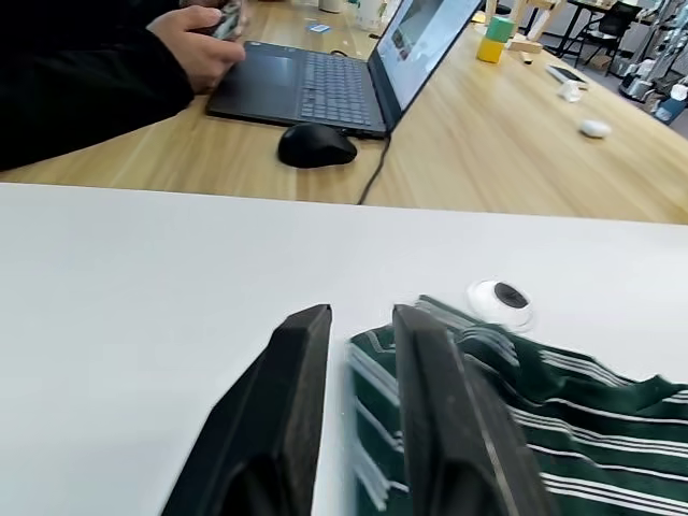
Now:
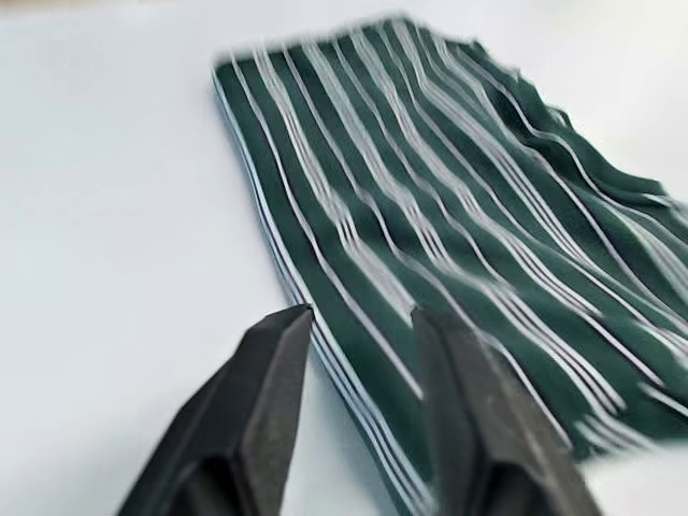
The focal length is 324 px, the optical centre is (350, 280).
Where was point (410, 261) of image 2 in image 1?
out of view
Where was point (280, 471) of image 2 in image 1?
on the gripper
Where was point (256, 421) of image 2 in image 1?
on the gripper
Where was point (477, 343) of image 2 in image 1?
on the gripper
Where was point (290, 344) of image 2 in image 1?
on the gripper
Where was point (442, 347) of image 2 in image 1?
on the gripper
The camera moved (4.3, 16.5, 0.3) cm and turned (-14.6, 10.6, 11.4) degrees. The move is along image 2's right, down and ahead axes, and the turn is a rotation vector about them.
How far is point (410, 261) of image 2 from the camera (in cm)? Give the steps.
In image 1: out of view, so can't triangulate
Depth ~ 15.9 cm
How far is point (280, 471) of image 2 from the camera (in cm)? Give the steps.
In image 1: it moves with the camera, so can't triangulate
Depth ~ 6.7 cm
